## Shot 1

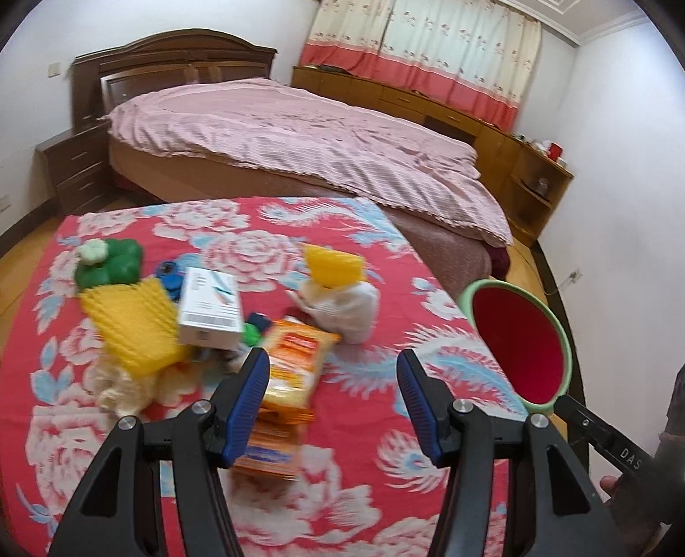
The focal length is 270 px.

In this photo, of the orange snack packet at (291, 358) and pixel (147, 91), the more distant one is pixel (147, 91).
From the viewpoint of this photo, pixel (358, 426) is 193 millimeters away.
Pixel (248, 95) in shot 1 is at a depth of 1499 millimeters.
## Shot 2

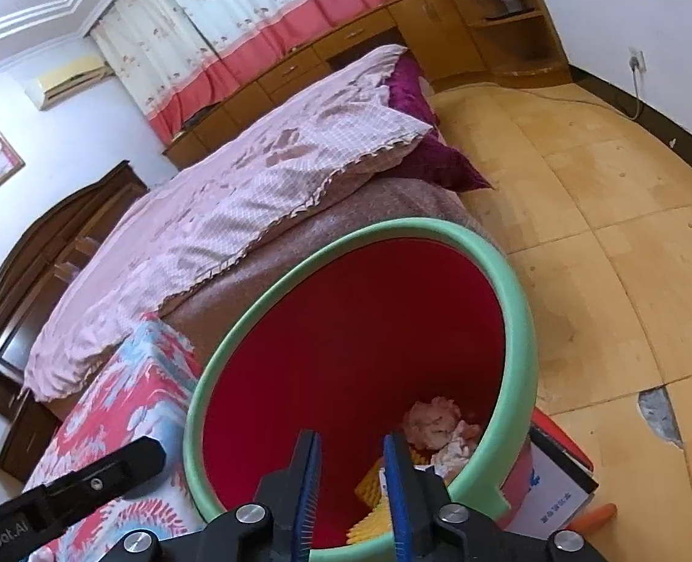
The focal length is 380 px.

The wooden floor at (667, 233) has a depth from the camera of 711 millimeters.
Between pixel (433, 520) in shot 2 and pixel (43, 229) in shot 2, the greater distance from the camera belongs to pixel (43, 229) in shot 2.
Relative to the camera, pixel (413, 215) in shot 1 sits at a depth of 713 millimeters.
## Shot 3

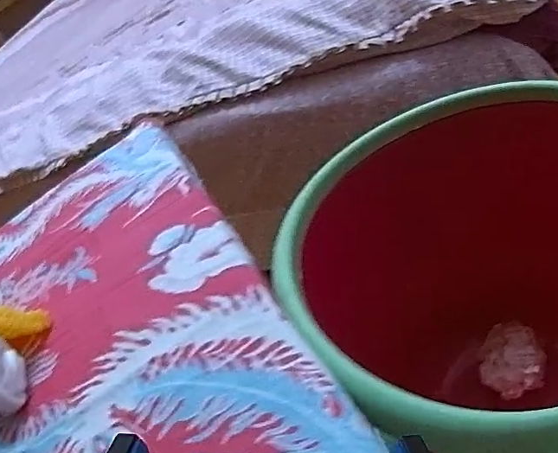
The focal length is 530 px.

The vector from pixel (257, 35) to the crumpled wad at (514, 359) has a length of 559 millimeters.
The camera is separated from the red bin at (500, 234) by 390 millimeters.
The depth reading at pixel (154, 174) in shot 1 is 927 millimeters.
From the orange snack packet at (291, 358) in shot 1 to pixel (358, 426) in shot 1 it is 86 millimeters.
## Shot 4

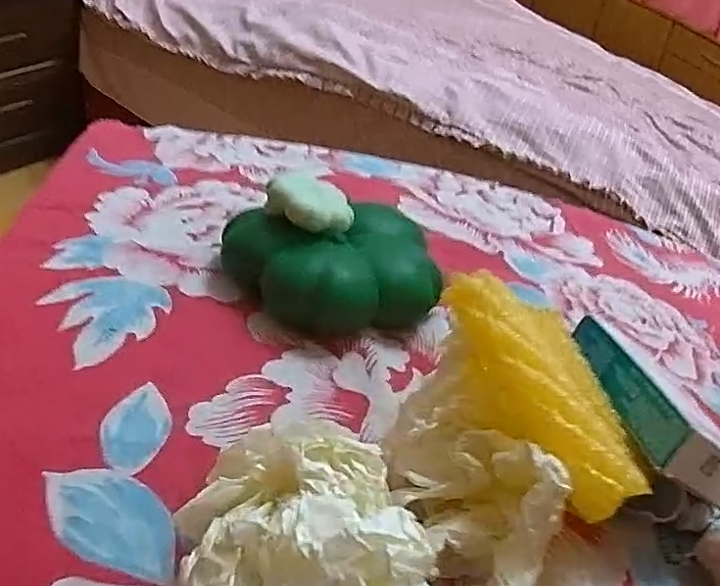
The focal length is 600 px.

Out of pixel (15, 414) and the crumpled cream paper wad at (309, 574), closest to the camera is the crumpled cream paper wad at (309, 574).
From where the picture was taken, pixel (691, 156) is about 1019 millimeters away.
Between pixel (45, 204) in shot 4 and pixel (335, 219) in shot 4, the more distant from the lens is pixel (45, 204) in shot 4.
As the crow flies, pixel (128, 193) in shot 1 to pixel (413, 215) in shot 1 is 1463 millimeters.
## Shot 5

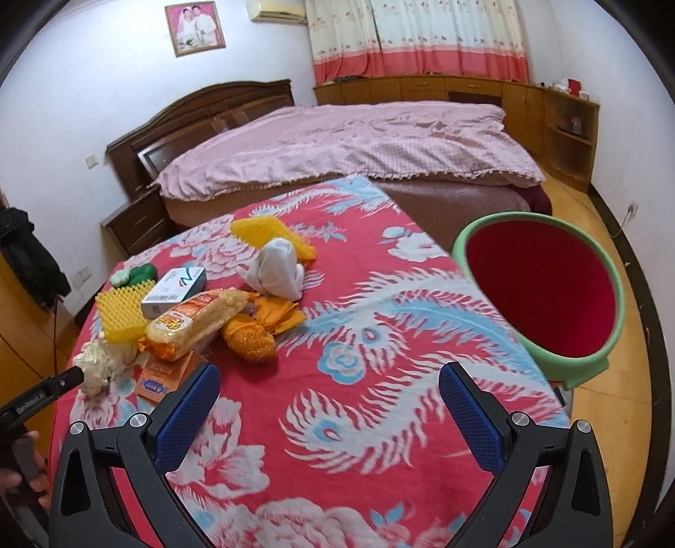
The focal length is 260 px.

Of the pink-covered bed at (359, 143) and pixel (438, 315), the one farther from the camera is the pink-covered bed at (359, 143).
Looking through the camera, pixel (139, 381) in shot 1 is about 140 millimeters away.
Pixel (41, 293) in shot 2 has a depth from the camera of 1695 millimeters.
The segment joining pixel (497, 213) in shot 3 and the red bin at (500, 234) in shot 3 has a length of 21 millimeters.
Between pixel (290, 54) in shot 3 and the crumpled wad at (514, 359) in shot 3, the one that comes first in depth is the crumpled wad at (514, 359) in shot 3.
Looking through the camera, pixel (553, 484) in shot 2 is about 290 millimeters away.
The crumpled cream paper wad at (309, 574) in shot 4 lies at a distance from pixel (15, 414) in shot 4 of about 126 millimeters.
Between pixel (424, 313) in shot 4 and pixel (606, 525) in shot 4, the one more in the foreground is pixel (606, 525) in shot 4.
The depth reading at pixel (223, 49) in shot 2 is 2689 millimeters.
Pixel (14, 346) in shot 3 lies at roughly 305 millimeters from the camera.
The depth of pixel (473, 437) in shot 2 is 345 millimeters.
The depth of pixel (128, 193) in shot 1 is 1110 millimeters.
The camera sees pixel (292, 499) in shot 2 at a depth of 78 millimeters.
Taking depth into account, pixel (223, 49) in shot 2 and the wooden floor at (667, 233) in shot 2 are 3304 millimeters apart.
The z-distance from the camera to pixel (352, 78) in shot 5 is 2367 millimeters.
